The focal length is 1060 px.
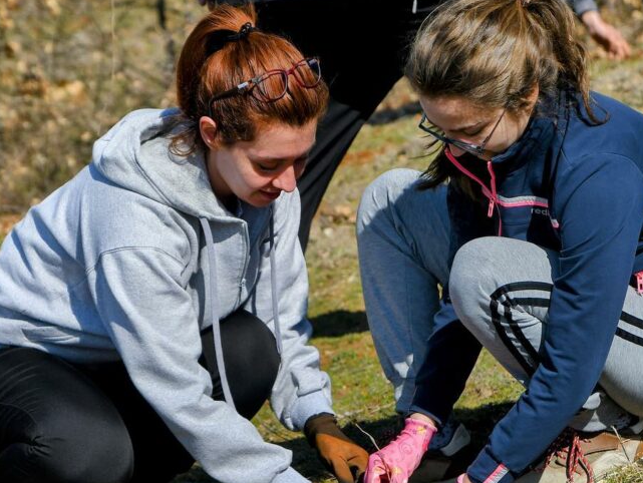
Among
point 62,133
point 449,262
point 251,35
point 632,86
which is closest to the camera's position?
point 251,35

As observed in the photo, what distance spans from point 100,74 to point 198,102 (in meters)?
10.7

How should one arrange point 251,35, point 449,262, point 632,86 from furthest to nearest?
point 632,86, point 449,262, point 251,35

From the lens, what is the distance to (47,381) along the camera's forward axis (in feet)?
9.28

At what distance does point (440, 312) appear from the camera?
322 cm

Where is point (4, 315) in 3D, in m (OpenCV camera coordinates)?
(-0.90, 0.21, 2.97)

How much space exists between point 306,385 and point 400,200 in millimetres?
633

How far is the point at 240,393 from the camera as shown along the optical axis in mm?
3116

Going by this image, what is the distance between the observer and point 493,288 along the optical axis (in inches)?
109

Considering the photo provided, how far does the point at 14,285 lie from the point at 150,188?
0.56 m

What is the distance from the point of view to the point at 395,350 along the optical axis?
327cm

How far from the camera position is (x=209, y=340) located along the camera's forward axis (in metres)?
3.14

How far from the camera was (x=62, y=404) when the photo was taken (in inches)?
109

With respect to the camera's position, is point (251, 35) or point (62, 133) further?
point (62, 133)

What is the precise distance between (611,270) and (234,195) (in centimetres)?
103

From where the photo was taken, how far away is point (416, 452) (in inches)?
119

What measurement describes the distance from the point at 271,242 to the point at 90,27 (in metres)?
12.5

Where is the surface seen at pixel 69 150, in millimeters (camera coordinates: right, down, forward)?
(-2769, -999, 11581)

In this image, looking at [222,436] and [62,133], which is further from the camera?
[62,133]

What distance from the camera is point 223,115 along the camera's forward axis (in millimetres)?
2637

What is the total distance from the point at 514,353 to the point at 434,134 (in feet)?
2.06

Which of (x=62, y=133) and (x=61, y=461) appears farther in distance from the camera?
(x=62, y=133)

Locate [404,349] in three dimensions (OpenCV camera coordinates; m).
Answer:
(0.26, 0.33, 3.26)
